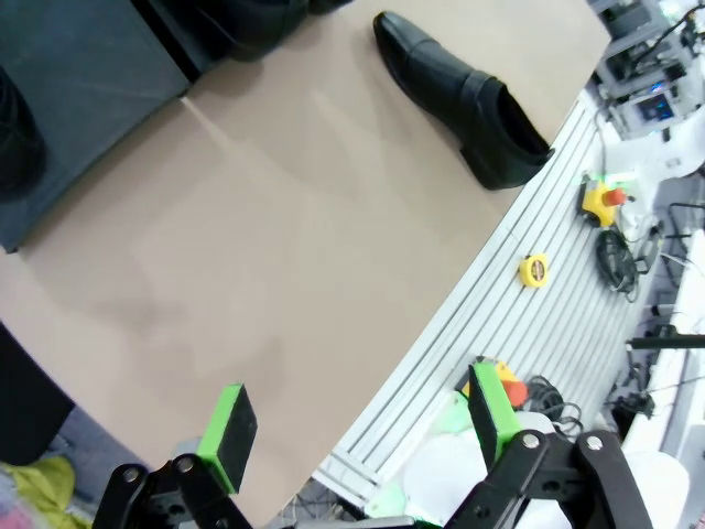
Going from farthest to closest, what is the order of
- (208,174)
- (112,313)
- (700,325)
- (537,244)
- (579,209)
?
(700,325)
(579,209)
(537,244)
(208,174)
(112,313)

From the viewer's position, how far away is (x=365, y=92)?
1.429 feet

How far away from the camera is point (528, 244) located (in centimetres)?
71.3

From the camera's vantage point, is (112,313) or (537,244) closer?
(112,313)

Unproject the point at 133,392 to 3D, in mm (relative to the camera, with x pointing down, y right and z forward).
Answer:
(113, -206, 319)

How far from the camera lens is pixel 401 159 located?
44.8 cm

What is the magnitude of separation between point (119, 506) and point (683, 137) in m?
0.99

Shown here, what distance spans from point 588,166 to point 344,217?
0.72 m

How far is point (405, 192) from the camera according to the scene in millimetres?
448

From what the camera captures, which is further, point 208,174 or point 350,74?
point 350,74

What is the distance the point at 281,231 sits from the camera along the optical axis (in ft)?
1.27

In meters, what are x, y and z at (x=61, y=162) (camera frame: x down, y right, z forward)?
(-0.084, -0.230, 0.243)

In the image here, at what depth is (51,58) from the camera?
223mm

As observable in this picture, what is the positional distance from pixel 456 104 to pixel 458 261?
0.614 feet

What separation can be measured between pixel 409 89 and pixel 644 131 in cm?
278.7

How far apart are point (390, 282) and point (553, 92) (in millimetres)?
470

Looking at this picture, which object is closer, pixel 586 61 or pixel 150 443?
pixel 150 443

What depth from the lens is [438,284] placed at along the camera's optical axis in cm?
45.7

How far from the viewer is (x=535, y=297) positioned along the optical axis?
71.4 cm

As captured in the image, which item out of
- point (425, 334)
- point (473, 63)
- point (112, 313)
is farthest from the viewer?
point (425, 334)

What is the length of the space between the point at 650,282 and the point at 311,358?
995 mm

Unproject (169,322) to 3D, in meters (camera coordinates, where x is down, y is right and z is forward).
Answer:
(0.048, -0.172, 0.338)

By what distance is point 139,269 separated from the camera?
13.00 inches
